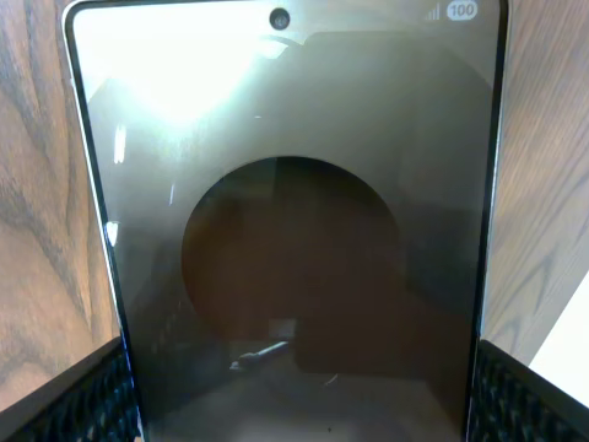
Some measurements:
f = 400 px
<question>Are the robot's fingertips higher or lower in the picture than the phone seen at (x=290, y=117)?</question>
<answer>Lower.</answer>
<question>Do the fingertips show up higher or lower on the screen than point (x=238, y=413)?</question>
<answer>Higher.</answer>
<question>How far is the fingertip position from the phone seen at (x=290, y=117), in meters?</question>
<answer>Roughly 0.057 meters.</answer>
